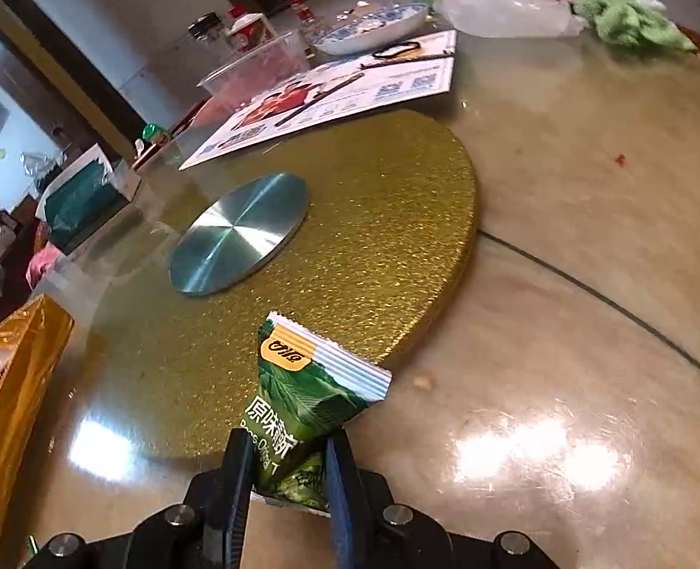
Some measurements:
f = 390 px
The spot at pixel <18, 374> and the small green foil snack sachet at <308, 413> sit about 264 millimeters from each other.
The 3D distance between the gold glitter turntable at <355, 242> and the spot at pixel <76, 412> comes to 260 millimeters.
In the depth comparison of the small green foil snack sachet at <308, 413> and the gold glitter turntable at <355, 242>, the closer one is the small green foil snack sachet.
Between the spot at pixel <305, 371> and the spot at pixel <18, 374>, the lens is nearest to the spot at pixel <305, 371>.
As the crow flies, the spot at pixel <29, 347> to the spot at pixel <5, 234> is 1241 millimeters.
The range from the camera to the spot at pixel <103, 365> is 235 millimeters.
